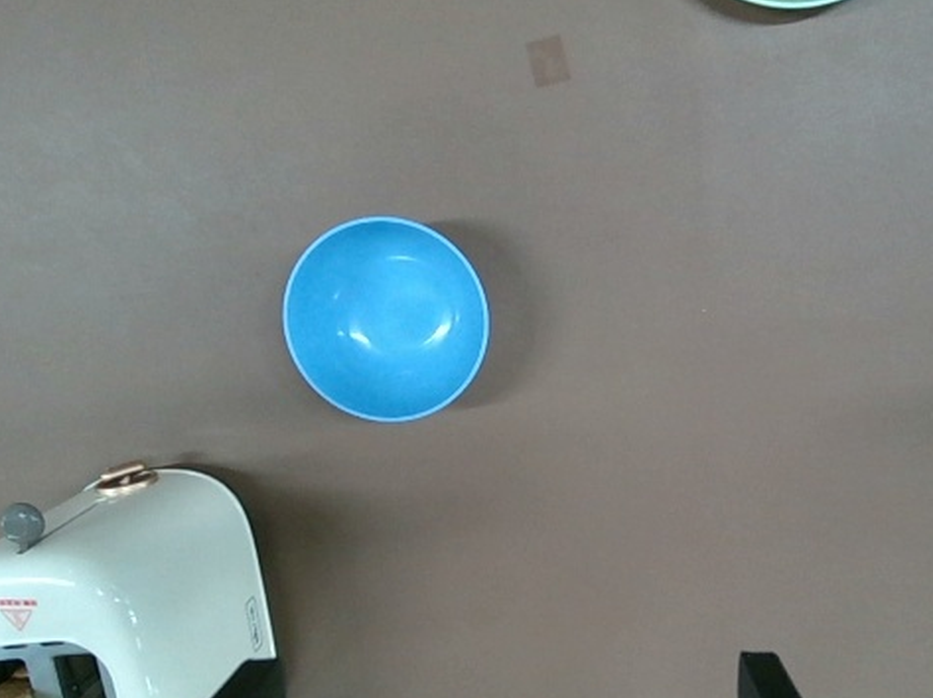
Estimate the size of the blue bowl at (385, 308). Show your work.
Actual size ~ 13.8 cm
Edge pixels: (386, 217), (386, 420)
Size in pixels = 420 - 217 = 203 px
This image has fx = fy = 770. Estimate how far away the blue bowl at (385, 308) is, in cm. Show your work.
Distance = focal length * actual size / size in pixels = 770 * 13.8 / 203 = 52.3 cm
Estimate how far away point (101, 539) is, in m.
0.46
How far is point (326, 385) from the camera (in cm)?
52.3
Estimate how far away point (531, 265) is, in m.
0.55
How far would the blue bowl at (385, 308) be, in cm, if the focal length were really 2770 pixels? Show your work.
Distance = focal length * actual size / size in pixels = 2770 * 13.8 / 203 = 188.3 cm
